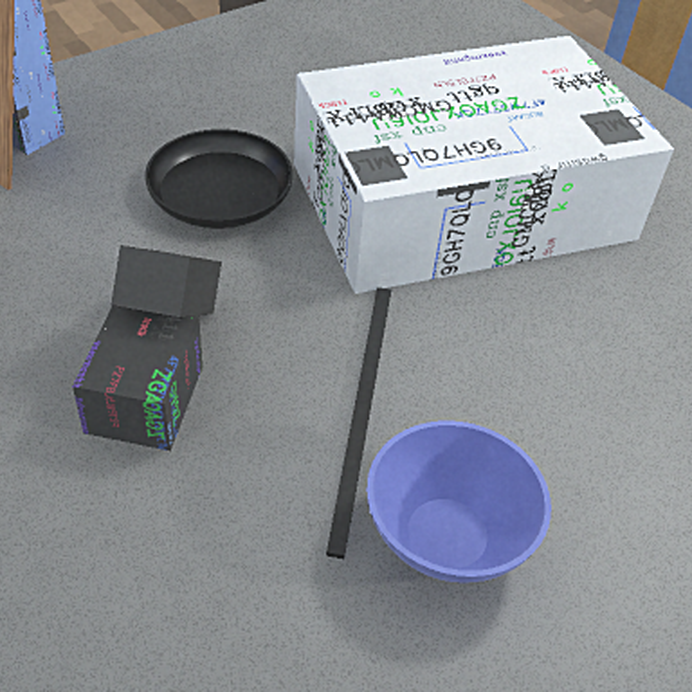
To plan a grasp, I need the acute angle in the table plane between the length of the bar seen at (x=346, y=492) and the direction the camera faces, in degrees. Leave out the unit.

5

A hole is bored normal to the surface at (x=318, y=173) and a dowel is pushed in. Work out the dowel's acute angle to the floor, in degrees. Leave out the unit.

0

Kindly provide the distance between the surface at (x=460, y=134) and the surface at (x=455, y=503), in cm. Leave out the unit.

27.0

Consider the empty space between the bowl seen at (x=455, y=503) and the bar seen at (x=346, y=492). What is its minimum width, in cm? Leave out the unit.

2.2

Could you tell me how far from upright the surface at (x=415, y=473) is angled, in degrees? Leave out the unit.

35

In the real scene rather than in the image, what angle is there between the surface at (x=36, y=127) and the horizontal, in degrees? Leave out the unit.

90

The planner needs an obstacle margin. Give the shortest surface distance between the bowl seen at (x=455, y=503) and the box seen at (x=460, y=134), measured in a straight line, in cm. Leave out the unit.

15.4

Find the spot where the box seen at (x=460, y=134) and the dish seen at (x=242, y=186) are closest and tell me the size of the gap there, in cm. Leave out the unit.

1.0

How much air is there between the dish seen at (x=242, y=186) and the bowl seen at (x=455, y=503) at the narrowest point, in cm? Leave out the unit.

23.9

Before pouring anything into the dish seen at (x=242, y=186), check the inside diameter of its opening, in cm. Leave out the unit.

11.2

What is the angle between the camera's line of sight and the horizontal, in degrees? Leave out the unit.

48

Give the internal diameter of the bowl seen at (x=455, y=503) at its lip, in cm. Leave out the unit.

9.5

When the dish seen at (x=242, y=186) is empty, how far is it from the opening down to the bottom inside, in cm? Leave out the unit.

1.5

